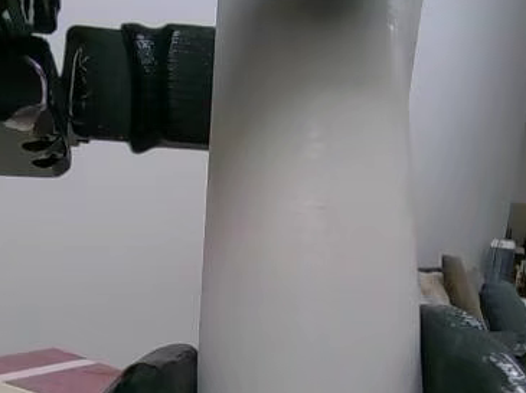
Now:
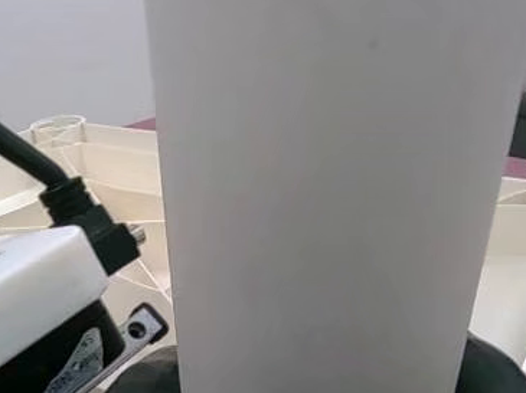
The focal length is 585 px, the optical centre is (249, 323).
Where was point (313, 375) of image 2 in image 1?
out of view
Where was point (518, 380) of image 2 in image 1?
on the gripper
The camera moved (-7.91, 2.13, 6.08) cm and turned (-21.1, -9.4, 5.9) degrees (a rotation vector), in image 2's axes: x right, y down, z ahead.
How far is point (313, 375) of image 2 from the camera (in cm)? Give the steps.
In image 1: out of view, so can't triangulate
Depth ≈ 6.2 cm
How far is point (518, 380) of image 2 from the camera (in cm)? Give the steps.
In image 1: it moves with the camera, so can't triangulate
Depth ≈ 7.2 cm
